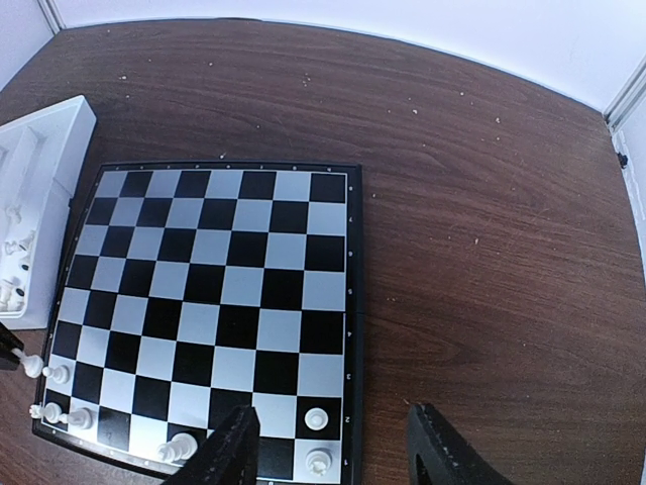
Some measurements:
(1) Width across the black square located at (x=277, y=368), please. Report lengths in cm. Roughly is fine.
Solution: about 3 cm
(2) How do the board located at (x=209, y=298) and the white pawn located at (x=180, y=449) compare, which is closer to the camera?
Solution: the white pawn
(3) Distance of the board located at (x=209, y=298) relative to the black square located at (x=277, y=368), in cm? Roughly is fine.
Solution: about 8 cm
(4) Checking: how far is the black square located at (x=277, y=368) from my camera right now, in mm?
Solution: about 233 mm
